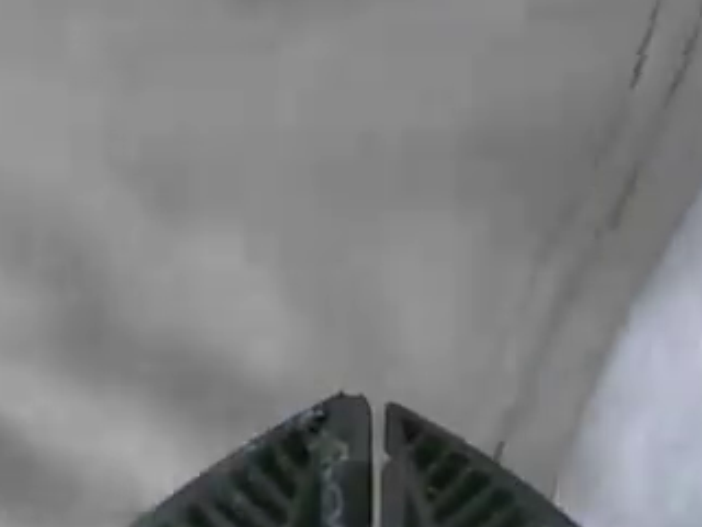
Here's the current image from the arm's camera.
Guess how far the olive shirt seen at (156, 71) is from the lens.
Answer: Estimated at 0.171 meters.
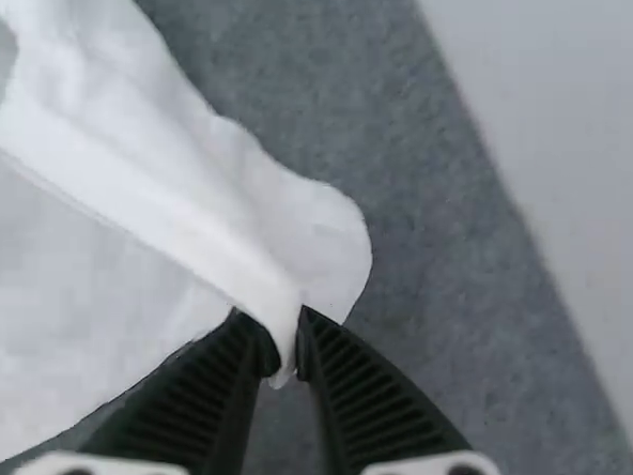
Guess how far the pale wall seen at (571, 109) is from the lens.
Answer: Estimated at 0.318 meters.
